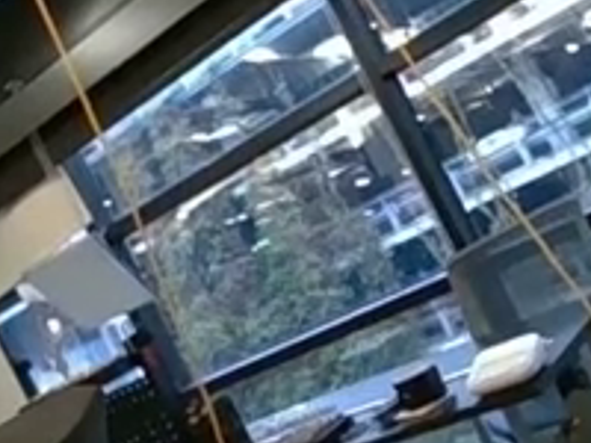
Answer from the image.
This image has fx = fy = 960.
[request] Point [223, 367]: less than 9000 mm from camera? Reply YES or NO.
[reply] YES
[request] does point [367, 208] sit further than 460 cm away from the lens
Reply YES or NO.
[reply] NO
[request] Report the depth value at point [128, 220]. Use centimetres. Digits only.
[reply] 372.6
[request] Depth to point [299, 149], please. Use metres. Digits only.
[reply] 3.440
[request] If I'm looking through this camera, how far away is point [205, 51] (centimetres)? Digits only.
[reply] 350.7
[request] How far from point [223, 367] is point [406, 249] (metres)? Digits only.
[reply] 0.861
